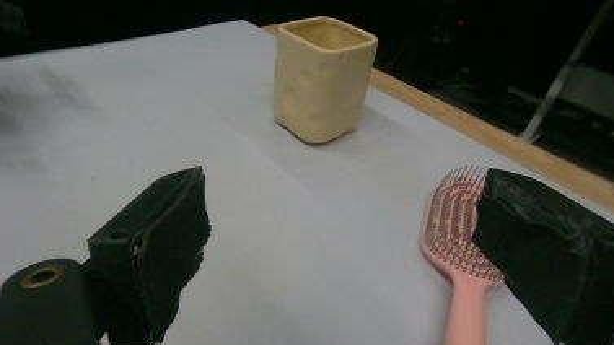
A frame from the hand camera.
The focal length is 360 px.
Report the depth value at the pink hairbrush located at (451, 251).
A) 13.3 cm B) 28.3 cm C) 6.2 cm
B
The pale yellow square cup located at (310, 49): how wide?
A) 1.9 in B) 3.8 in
B
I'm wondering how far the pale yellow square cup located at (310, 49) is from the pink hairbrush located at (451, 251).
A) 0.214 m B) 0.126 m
A
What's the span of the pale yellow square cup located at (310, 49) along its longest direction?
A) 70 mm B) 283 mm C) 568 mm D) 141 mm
D
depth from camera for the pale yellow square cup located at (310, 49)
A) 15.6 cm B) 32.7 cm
B
